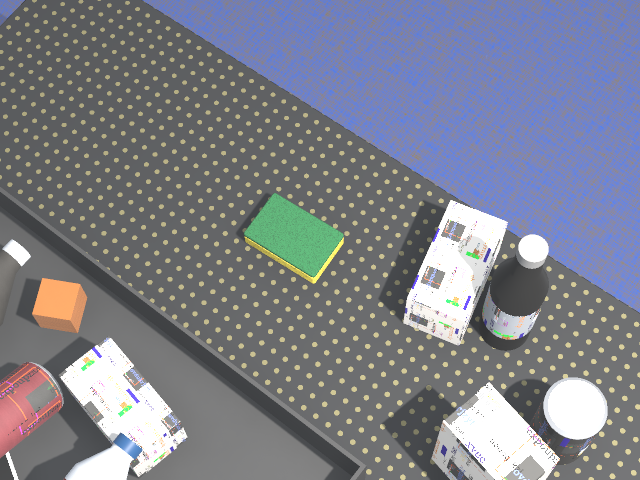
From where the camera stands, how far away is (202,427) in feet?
4.563

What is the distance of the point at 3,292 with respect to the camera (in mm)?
1397

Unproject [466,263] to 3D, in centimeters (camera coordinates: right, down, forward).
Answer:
(16.3, 2.6, 138.0)

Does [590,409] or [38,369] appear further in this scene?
[38,369]

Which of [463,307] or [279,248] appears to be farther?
[279,248]

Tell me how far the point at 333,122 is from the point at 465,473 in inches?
19.15

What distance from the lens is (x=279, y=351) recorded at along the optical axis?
1429 millimetres

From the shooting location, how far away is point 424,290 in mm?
1368

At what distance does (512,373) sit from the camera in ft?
4.642

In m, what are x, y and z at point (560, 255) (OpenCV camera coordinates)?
(0.485, 0.031, 2.496)

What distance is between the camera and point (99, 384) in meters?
1.332

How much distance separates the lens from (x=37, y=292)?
1.458 m

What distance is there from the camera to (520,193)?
8.375 ft

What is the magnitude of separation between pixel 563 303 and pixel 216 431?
429 mm

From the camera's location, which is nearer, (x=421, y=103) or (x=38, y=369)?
(x=38, y=369)

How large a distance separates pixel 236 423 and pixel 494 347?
0.308 meters

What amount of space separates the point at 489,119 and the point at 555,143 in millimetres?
147
